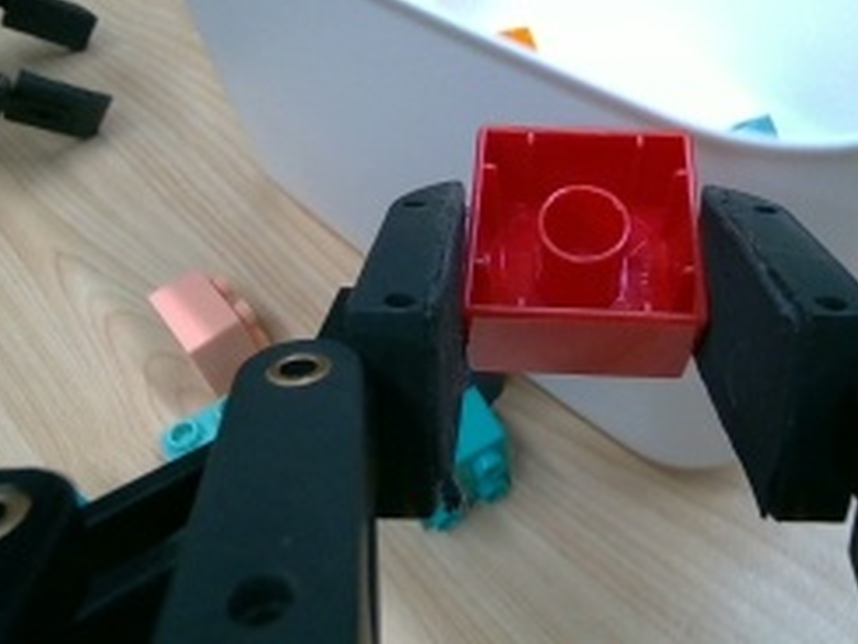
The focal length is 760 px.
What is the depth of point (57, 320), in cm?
29.2
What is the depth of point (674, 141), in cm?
10.6
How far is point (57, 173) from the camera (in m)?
0.348
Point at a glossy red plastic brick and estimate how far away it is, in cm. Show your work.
Location: (586, 299)
Edges: (584, 374), (591, 132)
Span in the image = √((591 - 584)² + (374 - 132)²) = 242 px
Real span ≈ 3.4 cm
Depth = focal length · real span / span in the image = 760 · 3.4 / 242 = 10.7 cm
